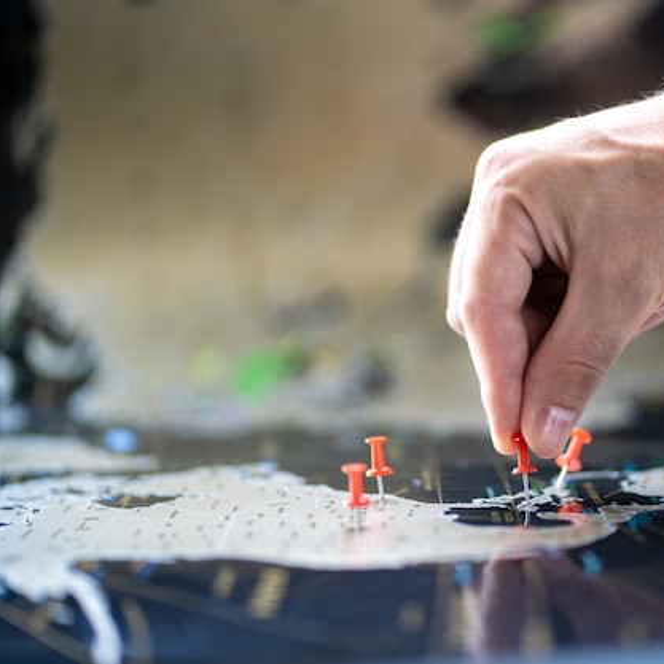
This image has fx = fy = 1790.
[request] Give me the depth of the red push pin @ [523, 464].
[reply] Roughly 544 mm.
